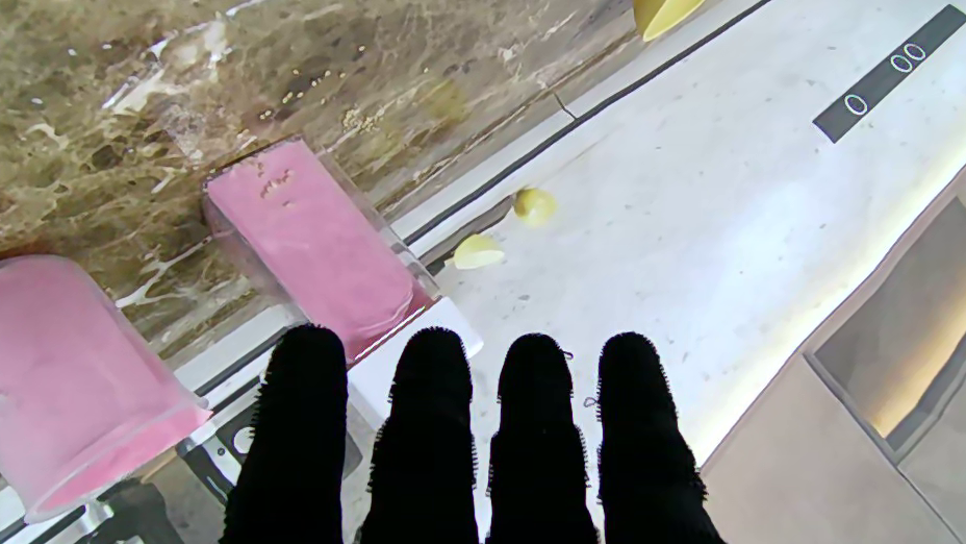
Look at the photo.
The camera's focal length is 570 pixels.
Prompt: Compute the real length of the pink box.
A: 10 centimetres
B: 5 centimetres
C: 2 centimetres
D: 21 centimetres
Response: A

Prompt: What's the actual width across the pink box?
A: 20 centimetres
B: 6 centimetres
C: 9 centimetres
D: 14 centimetres
Response: B

Prompt: Is the pink cup nearer the camera than the pink box, or is it the reverse?
A: the pink cup
B: the pink box
Response: A

Prompt: What's the distance between the pink box seen at (x=316, y=244) and the pink cup seen at (x=42, y=380)?
A: 11 centimetres
B: 21 centimetres
Response: A

